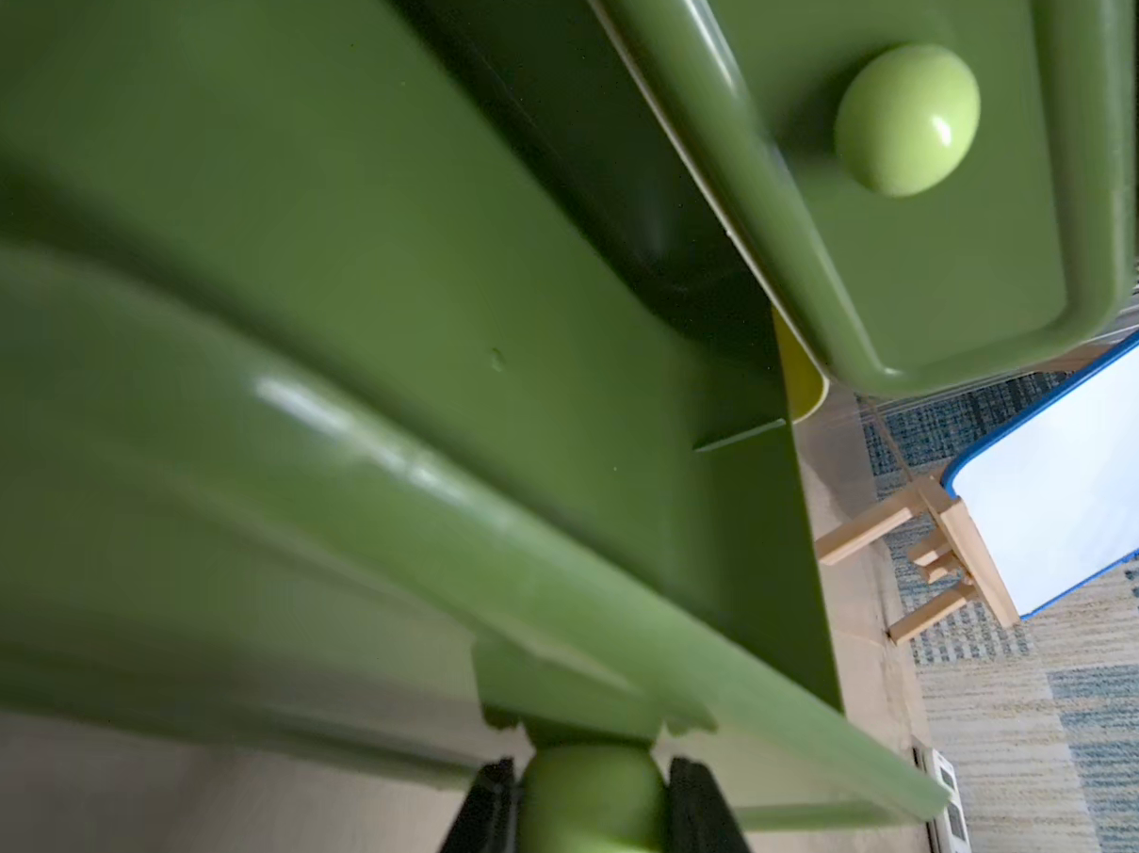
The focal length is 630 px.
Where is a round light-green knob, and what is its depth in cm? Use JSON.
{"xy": [906, 120], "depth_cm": 10.0}
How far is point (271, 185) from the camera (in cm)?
9.5
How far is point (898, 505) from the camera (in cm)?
37.6
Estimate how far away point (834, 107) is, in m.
0.11
